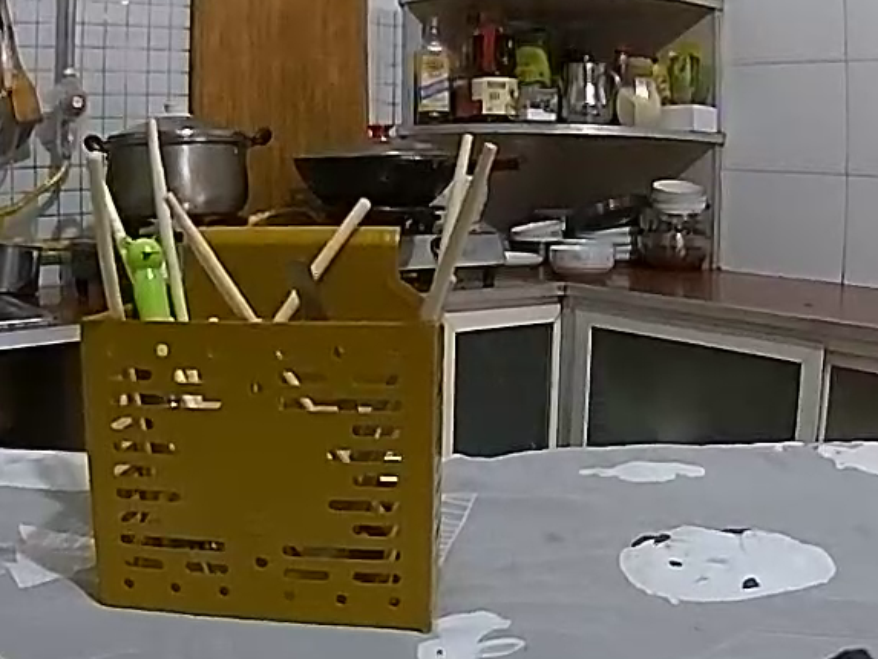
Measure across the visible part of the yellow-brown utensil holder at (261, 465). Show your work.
True size ≈ 15.3 cm
Edges: (86, 438), (439, 438)
Size in pixels = 439 − 86 = 353 px
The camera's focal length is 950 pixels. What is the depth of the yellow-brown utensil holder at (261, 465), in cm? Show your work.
Depth = focal length × true size / size in pixels = 950 × 15.3 / 353 = 41.2 cm
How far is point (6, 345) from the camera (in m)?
1.157
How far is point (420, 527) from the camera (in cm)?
39.1
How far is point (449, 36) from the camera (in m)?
2.159
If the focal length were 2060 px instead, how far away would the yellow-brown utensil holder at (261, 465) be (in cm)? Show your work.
Depth = focal length × true size / size in pixels = 2060 × 15.3 / 353 = 89.3 cm
